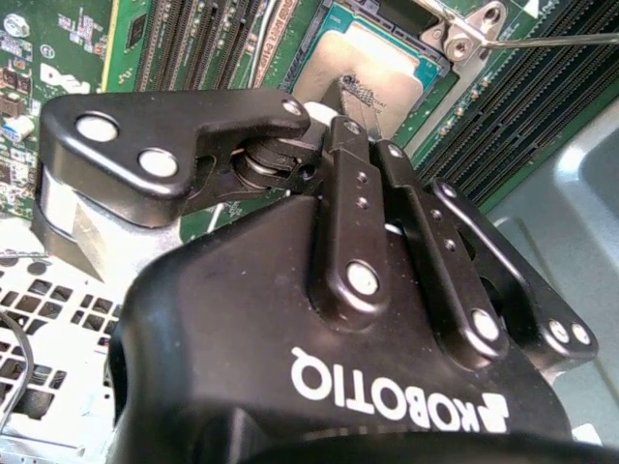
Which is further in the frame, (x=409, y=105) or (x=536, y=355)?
(x=409, y=105)

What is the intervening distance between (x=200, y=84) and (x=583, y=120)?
153mm

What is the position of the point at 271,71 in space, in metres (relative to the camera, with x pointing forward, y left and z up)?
(0.146, 0.014, 0.061)

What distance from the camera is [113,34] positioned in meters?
0.109

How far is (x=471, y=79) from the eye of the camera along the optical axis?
0.472 ft

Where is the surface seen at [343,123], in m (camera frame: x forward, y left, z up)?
(0.110, -0.010, 0.031)

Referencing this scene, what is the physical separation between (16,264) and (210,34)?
21.4cm

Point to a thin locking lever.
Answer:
(556, 41)

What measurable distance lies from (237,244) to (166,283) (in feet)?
0.046

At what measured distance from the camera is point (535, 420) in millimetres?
65

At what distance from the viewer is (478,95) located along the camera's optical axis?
0.485 feet

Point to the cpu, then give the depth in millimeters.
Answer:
(387, 53), 134 millimeters

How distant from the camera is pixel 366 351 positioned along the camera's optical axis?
60 mm

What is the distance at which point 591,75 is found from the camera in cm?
14.0

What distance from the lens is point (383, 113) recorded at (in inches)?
5.80

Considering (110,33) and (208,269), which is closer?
(208,269)

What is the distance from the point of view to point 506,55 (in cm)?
13.8

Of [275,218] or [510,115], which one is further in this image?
[510,115]
